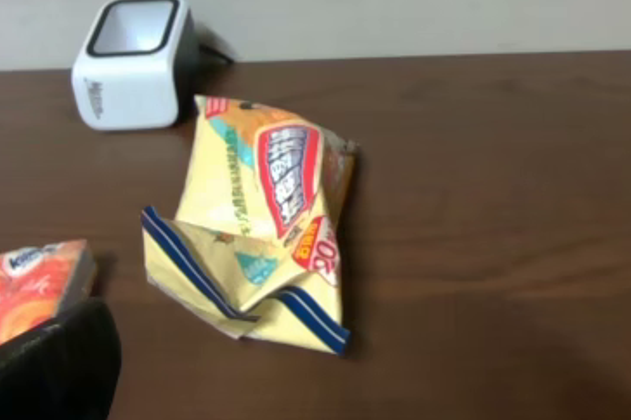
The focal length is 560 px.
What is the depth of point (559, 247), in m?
0.348
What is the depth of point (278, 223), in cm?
32.3
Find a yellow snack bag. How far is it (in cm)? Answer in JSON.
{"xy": [240, 255], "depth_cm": 28.5}
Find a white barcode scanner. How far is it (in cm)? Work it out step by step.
Position in the image: (136, 65)
Edge pixels: (75, 63), (196, 63)
Size in the image = 196 − 75 = 121 px
Actual size ≈ 10.2 cm
Distance from the camera = focal length × actual size / size in the image = 560 × 10.2 / 121 = 47.2 cm
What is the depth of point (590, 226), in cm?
36.3
